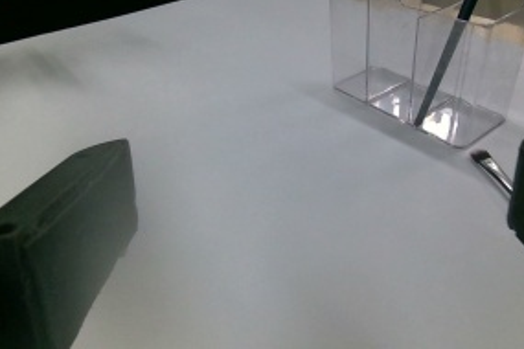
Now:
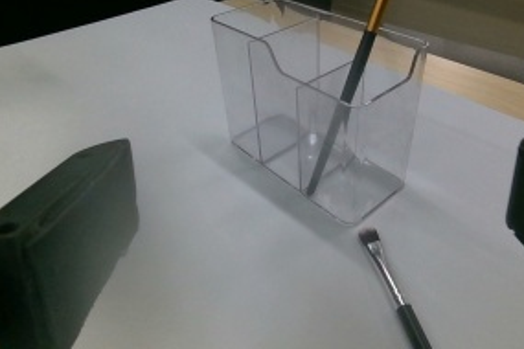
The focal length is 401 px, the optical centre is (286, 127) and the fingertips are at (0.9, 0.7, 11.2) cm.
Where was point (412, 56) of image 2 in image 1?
out of view
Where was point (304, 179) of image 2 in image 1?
[412, 110]
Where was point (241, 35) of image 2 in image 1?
out of view
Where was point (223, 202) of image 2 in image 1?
[333, 132]
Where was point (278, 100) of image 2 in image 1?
[394, 35]
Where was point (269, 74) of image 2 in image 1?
[389, 10]
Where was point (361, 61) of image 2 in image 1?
out of view
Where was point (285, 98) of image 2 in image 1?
[404, 31]
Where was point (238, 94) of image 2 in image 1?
[349, 38]
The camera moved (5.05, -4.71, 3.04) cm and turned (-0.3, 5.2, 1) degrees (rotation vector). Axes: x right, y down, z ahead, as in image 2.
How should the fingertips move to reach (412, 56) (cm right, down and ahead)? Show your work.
Match in image 1: out of view, so can't triangulate
Depth by eye ~ 22.0 cm
Right of the camera = (x - centre x) * depth / focal length = (412 - 286) * 22.0 / 401 = 6.9 cm
Down from the camera = (y - centre y) * depth / focal length = (56 - 127) * 22.0 / 401 = -3.9 cm
Offset = (right, down, depth) - fingertips = (6.9, -3.9, 22.0) - (0.9, 0.7, 11.2) = (6.0, -4.6, 10.8) cm
Between the fingers? no
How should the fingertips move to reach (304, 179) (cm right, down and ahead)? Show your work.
Match in image 1: (412, 110)
Lens distortion: small
Without the rotation = (412, 110) rotated by (0.3, -5.2, -1) degrees = (373, 106)
Shift in y = 106 - 179 = -73 px
Pixels from centre = 106 - 127 = -21 px
Depth = (focal length * move down - pixels from centre * move ahead) / shift = (401 * (-4.71) - (-21) * 3.04) / (-73) = (-1888.71 - (-63.84)) / (-73) = -1824.87 / (-73) = 25.0 cm
Right of the camera = (x - centre x) * depth / focal length = (304 - 286) * 25.0 / 401 = 1.1 cm
Down from the camera = (y - centre y) * depth / focal length = (179 - 127) * 25.0 / 401 = 3.2 cm
Offset = (right, down, depth) - fingertips = (1.1, 3.2, 25.0) - (0.9, 0.7, 11.2) = (0.2, 2.5, 13.8) cm
Between the fingers? no
